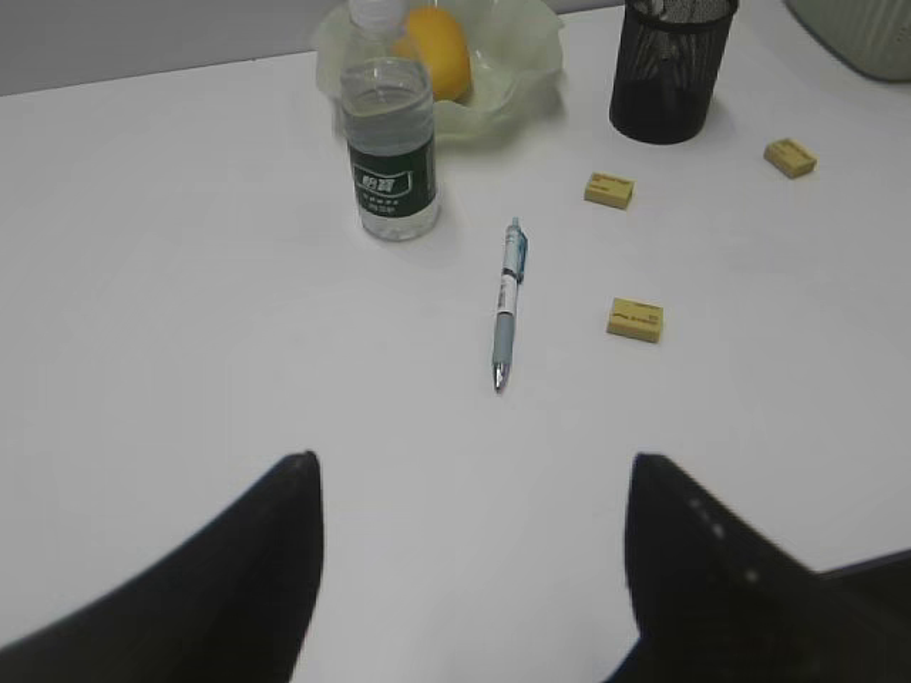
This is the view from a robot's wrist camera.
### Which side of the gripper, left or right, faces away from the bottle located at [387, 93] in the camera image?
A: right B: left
A: right

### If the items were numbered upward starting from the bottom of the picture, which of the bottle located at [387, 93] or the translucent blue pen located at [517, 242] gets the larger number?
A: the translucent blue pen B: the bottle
B: the bottle

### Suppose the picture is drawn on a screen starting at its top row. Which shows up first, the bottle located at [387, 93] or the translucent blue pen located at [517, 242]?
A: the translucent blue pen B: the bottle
B: the bottle

